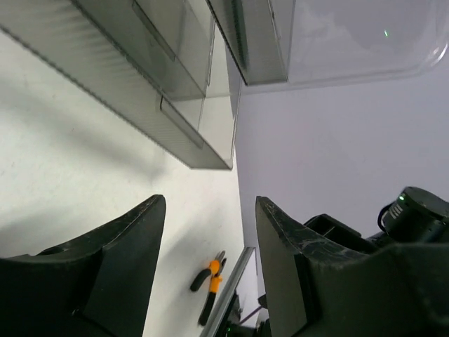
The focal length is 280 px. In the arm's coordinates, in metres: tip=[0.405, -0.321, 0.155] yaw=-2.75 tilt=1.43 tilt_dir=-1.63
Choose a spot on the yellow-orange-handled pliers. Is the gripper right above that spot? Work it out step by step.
Yellow-orange-handled pliers: at (214, 270)
Going straight down, the gripper lands at: (30, 207)
Offset right in the picture ≈ 0.350 m
Offset up in the picture ≈ -0.084 m
Picture right, in the arm's axes = (cos(yaw), sin(yaw)) = (cos(-2.75), sin(-2.75)) = (-0.924, -0.382)
Picture up, in the arm's axes = (-sin(yaw), cos(yaw)) = (0.382, -0.924)
Move = offset right × picture right + offset up × picture up = 0.350 × (-0.924, -0.382) + (-0.084) × (0.382, -0.924) = (-0.355, -0.056) m
Target = tip + move = (0.405, -0.321) + (-0.355, -0.056) = (0.050, -0.377) m
Distance to move = √((-0.355)² + (-0.056)²) = 0.359 m
Lined up (within 0.02 m)? 0.359 ≥ 0.02, so no
